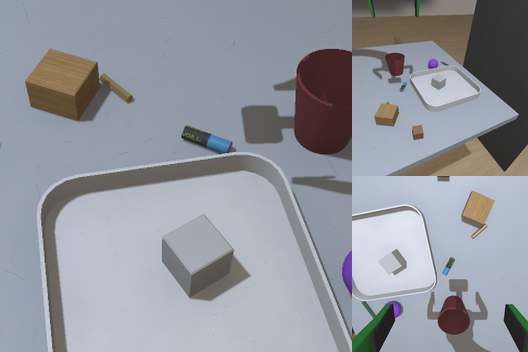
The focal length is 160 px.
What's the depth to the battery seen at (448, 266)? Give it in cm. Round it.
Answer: 41cm
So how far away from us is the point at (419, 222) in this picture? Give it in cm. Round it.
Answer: 39cm
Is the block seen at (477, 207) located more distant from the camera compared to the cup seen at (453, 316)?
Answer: nope
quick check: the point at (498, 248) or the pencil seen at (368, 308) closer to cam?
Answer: the point at (498, 248)
